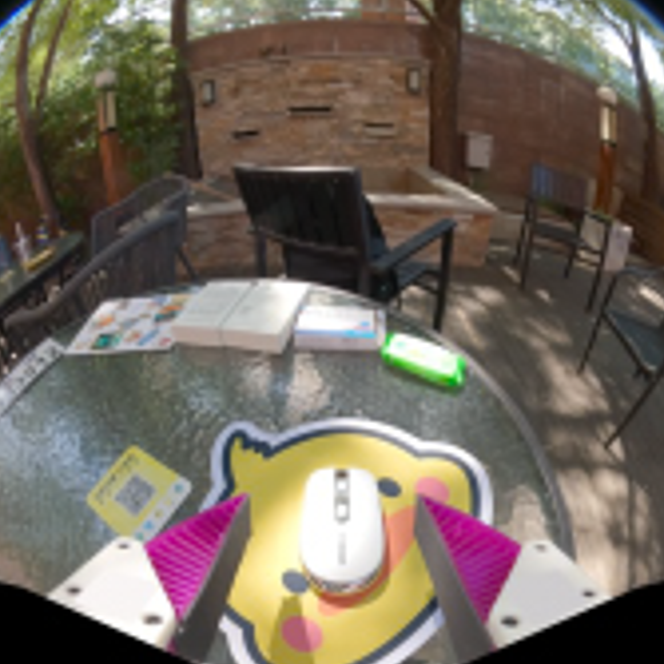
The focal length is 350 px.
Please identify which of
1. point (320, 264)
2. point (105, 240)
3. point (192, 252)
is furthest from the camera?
point (192, 252)

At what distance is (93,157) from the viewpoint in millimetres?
3167

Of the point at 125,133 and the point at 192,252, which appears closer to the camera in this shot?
the point at 192,252

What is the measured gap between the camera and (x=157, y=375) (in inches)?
14.57

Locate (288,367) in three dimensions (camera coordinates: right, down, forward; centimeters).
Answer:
(-4.7, 3.8, 37.5)

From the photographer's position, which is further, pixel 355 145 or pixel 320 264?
pixel 355 145

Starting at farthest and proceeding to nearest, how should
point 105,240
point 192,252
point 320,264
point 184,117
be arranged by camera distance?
point 184,117, point 192,252, point 105,240, point 320,264

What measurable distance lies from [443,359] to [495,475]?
0.138 metres

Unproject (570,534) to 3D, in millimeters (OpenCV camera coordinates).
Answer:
(194, 155, 191)

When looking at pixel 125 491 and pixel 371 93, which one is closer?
pixel 125 491

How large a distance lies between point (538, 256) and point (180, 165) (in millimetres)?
3776

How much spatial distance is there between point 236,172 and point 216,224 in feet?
4.248

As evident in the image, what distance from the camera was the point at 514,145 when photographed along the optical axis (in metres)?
3.500

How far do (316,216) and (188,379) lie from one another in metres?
0.635

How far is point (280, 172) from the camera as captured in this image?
831mm

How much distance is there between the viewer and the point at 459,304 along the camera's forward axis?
1.909 metres

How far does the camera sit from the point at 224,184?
141.31 inches

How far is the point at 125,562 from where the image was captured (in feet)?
0.248

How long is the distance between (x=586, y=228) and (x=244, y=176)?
10.195ft

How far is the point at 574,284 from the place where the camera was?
7.261ft

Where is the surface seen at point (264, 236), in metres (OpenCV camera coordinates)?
(-0.214, -0.310, 1.075)

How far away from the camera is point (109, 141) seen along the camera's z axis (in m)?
2.454

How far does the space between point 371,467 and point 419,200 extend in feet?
7.196
